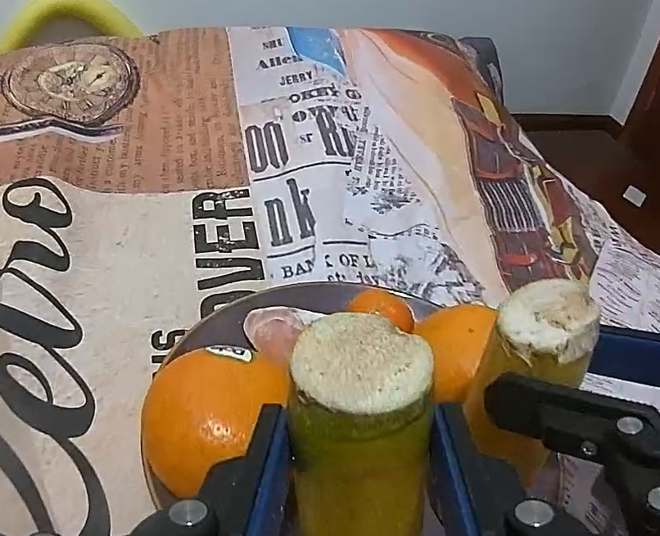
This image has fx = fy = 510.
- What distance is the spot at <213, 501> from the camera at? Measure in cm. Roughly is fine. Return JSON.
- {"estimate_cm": 8}
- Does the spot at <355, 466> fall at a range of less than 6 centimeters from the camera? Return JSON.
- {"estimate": false}
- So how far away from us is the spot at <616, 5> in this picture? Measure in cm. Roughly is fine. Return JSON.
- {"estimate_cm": 152}
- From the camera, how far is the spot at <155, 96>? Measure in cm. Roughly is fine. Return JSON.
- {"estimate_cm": 41}
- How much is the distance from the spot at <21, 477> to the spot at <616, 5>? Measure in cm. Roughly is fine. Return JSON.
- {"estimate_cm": 213}
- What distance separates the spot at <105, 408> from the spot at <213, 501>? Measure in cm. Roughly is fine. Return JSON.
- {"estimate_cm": 17}
